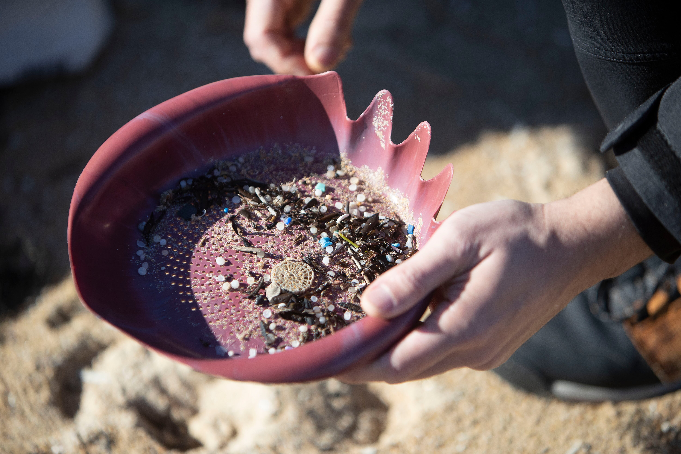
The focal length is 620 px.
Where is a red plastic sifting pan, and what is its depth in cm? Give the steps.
Location: (191, 153)
Opposite edges: (71, 265), (428, 139)
Span in the image = √((428 - 71)² + (265 - 139)²) = 379 px
True span ≈ 22.0 cm
Depth = focal length · true span / span in the image = 620 · 22.0 / 379 = 36.0 cm
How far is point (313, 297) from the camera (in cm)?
33.9
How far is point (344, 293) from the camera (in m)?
0.343
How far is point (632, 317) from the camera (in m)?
0.476
